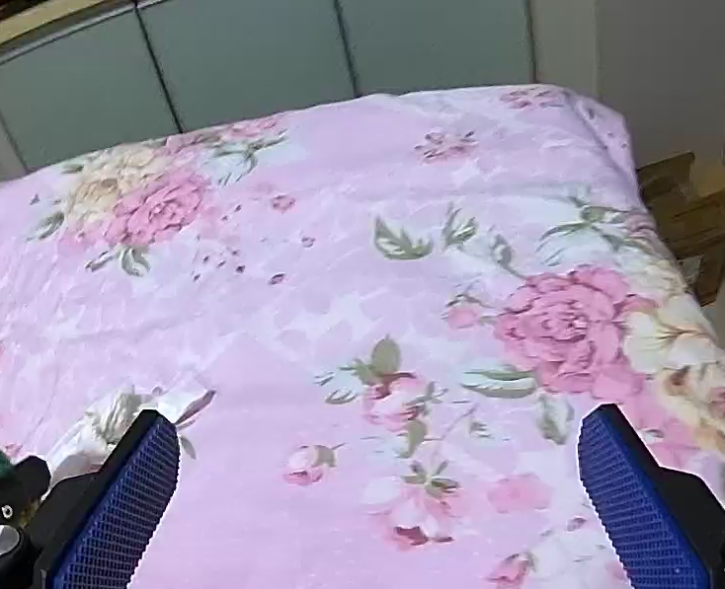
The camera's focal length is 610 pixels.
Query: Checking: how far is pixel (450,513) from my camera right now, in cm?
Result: Around 21.6 centimeters.
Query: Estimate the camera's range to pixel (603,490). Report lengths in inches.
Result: Pixel (603,490) sits about 4.1 inches away.
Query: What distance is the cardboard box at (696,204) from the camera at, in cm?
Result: The depth is 95.3 centimeters.
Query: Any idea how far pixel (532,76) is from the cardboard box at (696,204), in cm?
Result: Just about 45.4 centimeters.
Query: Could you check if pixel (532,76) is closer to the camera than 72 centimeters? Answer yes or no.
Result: No.
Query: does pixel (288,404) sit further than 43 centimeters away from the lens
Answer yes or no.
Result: No.
